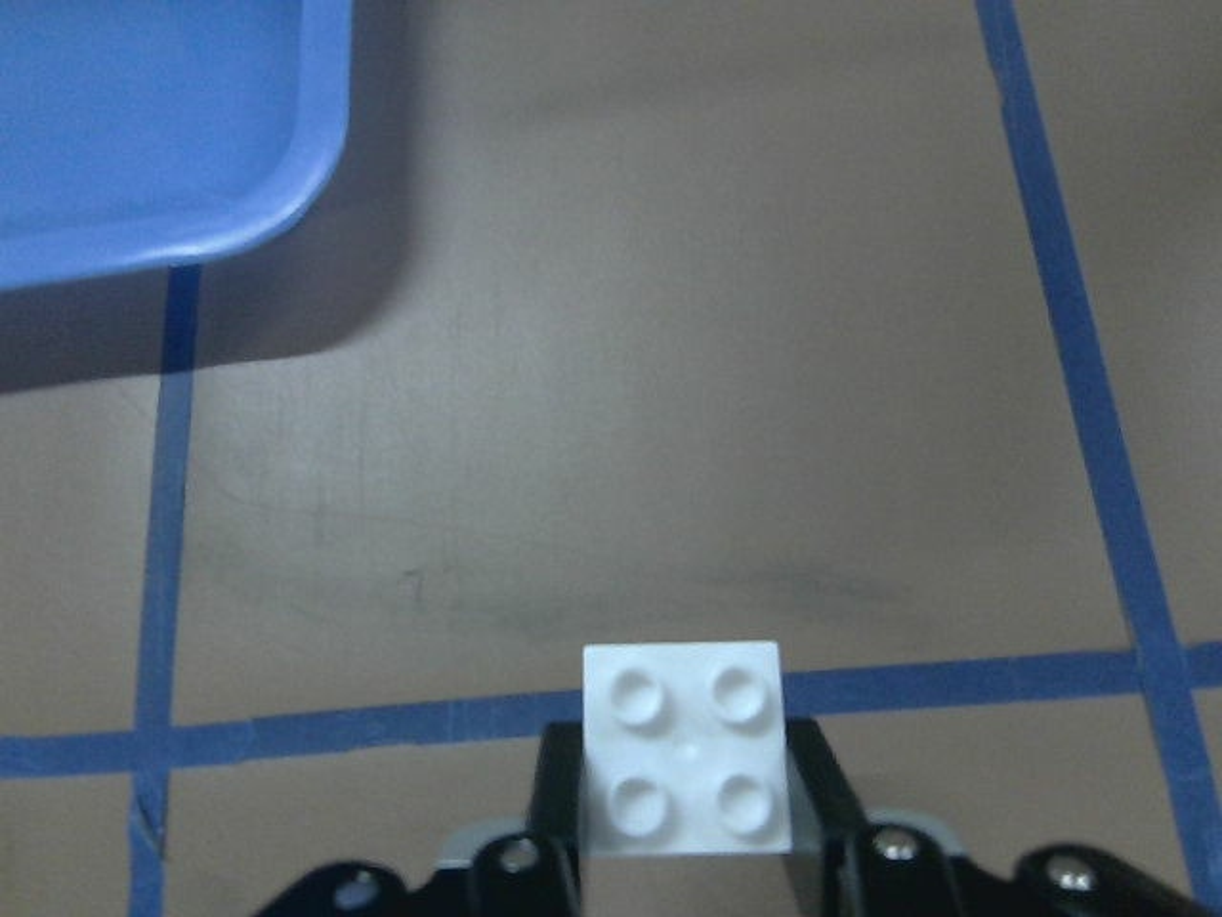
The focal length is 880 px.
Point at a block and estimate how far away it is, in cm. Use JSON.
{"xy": [684, 717], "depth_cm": 13.9}
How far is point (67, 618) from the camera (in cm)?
23.3
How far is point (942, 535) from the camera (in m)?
0.210
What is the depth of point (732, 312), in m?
0.233
